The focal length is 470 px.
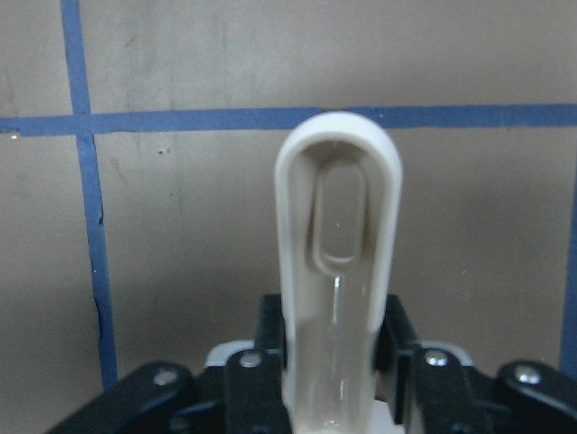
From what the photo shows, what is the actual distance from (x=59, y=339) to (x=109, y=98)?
0.133 metres

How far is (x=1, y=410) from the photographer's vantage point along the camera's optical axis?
271mm

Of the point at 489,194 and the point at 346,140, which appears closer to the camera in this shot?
the point at 346,140

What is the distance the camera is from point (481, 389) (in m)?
0.105

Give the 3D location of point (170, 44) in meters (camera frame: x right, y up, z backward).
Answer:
(-0.057, 0.083, -0.225)

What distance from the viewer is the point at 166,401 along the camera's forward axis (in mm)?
94

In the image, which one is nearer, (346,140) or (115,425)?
(115,425)

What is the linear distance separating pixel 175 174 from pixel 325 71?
0.291 feet

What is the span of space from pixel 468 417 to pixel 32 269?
9.53 inches

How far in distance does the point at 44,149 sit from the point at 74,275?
0.223 feet

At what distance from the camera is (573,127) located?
200 millimetres

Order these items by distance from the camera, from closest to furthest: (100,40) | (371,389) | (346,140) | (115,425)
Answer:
(115,425), (346,140), (371,389), (100,40)

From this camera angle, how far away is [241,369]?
102 mm

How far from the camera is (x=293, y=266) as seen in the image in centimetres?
13.2

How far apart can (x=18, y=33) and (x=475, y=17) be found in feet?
0.724

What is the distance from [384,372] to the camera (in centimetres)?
13.2

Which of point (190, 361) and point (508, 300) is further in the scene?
point (190, 361)

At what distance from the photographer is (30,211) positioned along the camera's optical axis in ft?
0.821

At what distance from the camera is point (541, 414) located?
0.095m

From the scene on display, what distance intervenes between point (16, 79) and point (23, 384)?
6.61 inches

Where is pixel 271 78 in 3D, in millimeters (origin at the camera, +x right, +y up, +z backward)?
(-8, 65, -219)

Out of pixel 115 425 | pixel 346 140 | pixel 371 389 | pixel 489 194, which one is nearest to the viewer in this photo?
pixel 115 425

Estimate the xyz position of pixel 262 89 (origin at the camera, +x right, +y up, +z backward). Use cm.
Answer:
(-1.2, 6.0, -22.0)
